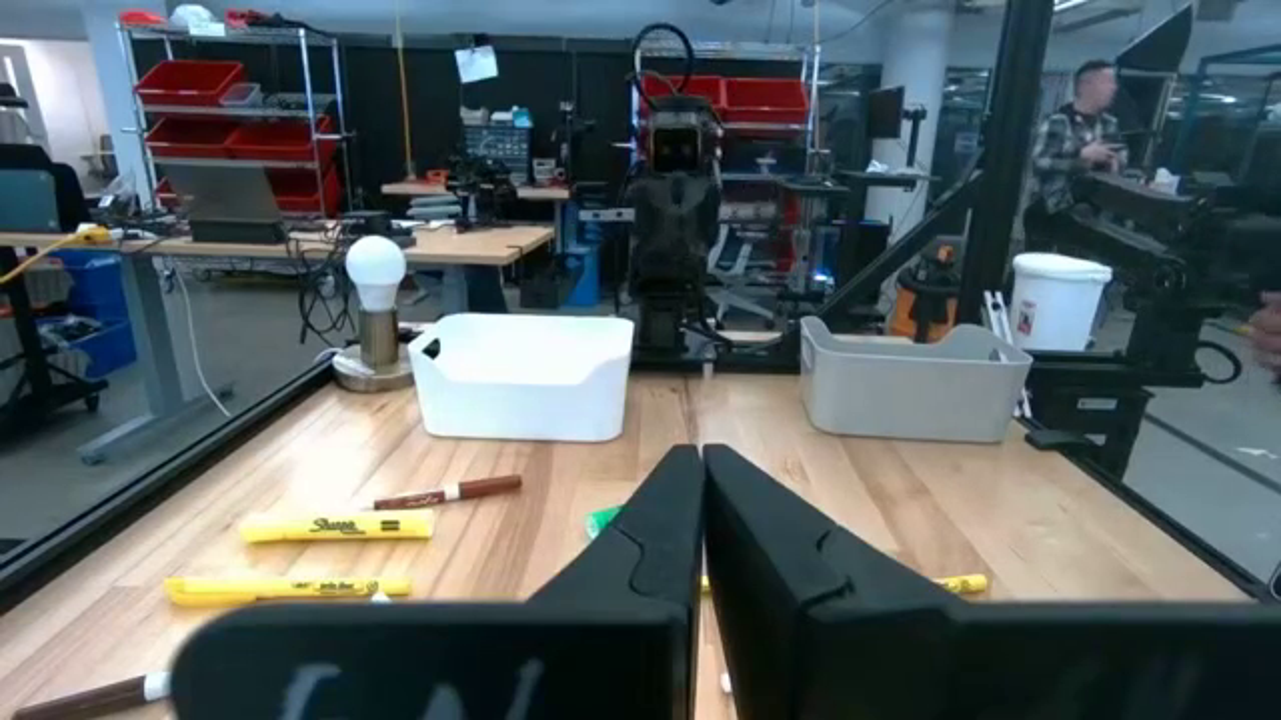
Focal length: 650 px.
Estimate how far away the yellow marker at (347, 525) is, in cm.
43.0
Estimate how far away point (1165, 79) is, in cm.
379.2
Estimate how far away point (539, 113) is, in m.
3.999
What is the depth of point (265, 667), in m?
0.035
